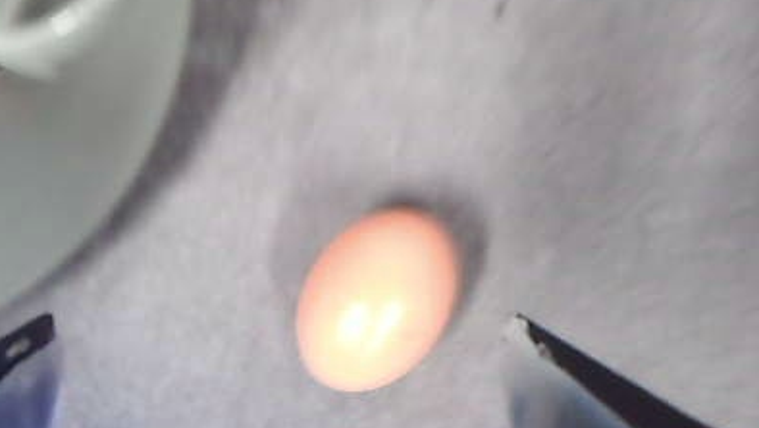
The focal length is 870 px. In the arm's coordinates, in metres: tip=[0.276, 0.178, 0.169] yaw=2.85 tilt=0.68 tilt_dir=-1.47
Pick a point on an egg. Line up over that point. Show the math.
Egg: pixel (380, 292)
Where the gripper would land: (422, 368)
Error right in the image ≈ -0.007 m
Error up in the image ≈ 0.021 m
Image right, in the arm's axes = (cos(yaw), sin(yaw)) = (cos(2.85), sin(2.85)) = (-0.958, 0.287)
Image up, in the arm's axes = (-sin(yaw), cos(yaw)) = (-0.287, -0.958)
Move = error right · image right + error up · image up = -0.007 · (-0.958, 0.287) + 0.021 · (-0.287, -0.958) = (0.001, -0.022) m
Target = tip + move = (0.276, 0.178) + (0.001, -0.022) = (0.277, 0.156) m
Length of the move = √(0.001² + (-0.022)²) = 0.022 m
Already lined up (within 0.02 m)? 0.022 ≥ 0.02, so no
